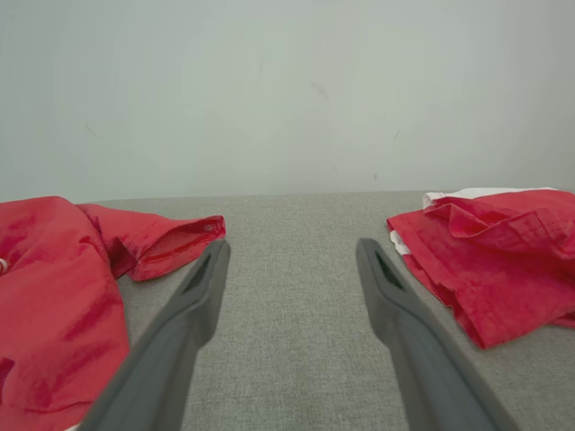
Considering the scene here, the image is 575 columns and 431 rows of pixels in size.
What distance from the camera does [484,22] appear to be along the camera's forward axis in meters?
0.54

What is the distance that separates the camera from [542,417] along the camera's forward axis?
0.16 metres

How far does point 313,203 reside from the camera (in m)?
0.37

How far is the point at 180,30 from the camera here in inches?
20.12

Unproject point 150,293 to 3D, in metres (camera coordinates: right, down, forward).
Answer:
(-0.104, 0.060, 0.238)

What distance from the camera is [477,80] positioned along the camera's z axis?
59.1 cm

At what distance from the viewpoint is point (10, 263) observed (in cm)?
24.0

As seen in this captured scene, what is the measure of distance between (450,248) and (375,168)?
437 mm

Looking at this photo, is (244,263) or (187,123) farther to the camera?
(187,123)

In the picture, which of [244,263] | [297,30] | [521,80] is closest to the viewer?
[244,263]

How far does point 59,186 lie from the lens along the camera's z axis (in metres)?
0.62

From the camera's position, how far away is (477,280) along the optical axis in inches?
8.52

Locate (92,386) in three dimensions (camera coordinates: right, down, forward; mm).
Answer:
(-105, 93, 165)

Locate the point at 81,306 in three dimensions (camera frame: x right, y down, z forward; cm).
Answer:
(-12.3, 5.5, 18.6)

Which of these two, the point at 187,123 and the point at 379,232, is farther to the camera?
the point at 187,123

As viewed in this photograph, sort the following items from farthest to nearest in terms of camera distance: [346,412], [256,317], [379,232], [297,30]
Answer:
1. [297,30]
2. [379,232]
3. [256,317]
4. [346,412]

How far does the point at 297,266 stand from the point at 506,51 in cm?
60.0

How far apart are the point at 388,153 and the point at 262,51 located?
12.18 inches

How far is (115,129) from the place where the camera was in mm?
577

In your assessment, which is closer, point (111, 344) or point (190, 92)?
point (111, 344)

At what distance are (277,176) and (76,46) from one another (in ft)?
1.32

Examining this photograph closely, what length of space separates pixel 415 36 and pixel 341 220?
41.1cm

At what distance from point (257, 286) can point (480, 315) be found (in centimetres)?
15.1
